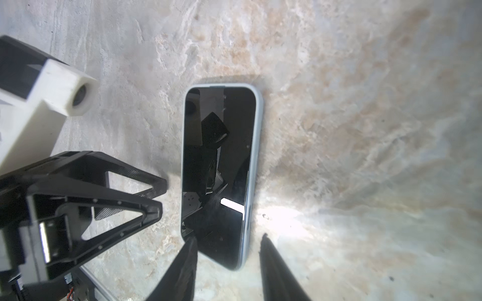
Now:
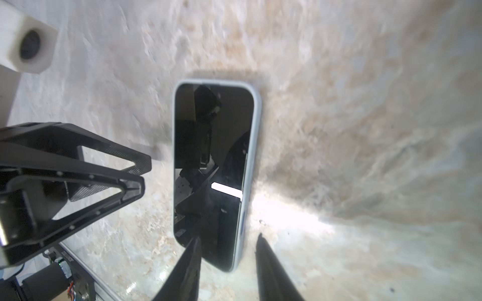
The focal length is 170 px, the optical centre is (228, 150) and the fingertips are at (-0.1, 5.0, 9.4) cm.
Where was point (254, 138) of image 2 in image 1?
[257, 135]
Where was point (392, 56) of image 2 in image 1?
[379, 59]
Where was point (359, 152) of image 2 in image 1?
[354, 145]
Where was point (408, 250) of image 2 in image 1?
[404, 237]
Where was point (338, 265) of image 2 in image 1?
[339, 256]
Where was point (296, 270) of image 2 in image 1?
[298, 263]
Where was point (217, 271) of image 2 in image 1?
[221, 269]
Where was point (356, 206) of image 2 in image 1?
[354, 196]
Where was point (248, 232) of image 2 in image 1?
[252, 227]
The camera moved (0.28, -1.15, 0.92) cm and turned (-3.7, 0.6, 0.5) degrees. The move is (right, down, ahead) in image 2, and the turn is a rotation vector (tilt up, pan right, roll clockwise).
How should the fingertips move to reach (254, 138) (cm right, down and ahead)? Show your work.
Match in image 1: (257, 135)
Lens distortion: small
Without the rotation = (257, 135) rotated by (3.7, -0.6, -0.5) degrees = (255, 124)
Shift in y = 124 − 138 = -14 px
Pixels from centre = 124 − 150 = -26 px
Depth = (focal length × move down − pixels from centre × move ahead) ÷ shift = (170 × (-1.15) − (-26) × 0.92) ÷ (-14) = (-195.5 − (-23.92)) ÷ (-14) = -171.58 ÷ (-14) = 12.3 cm
Right of the camera = (x − centre x) × depth ÷ focal length = (254 − 228) × 12.3 ÷ 170 = 1.9 cm
Down from the camera = (y − centre y) × depth ÷ focal length = (138 − 150) × 12.3 ÷ 170 = -0.9 cm
Offset = (right, down, depth) − fingertips = (1.9, -0.9, 12.3) − (-0.1, 5.0, 9.4) = (2.0, -5.9, 2.9) cm
Would the fingertips close on that exact spot? no
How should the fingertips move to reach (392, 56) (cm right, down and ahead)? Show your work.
Match in image 1: (379, 59)
Lens distortion: small
Without the rotation = (379, 59) rotated by (3.7, -0.6, -0.5) degrees = (381, 44)
Shift in y = 44 − 56 = -12 px
Pixels from centre = 44 − 150 = -106 px
Depth = (focal length × move down − pixels from centre × move ahead) ÷ shift = (170 × (-1.15) − (-106) × 0.92) ÷ (-12) = (-195.5 − (-97.52)) ÷ (-12) = -97.98 ÷ (-12) = 8.2 cm
Right of the camera ≈ 8.0 cm
Down from the camera ≈ -4.3 cm
Offset = (right, down, depth) − fingertips = (8.0, -4.3, 8.2) − (-0.1, 5.0, 9.4) = (8.1, -9.3, -1.2) cm
Would the fingertips close on that exact spot? no
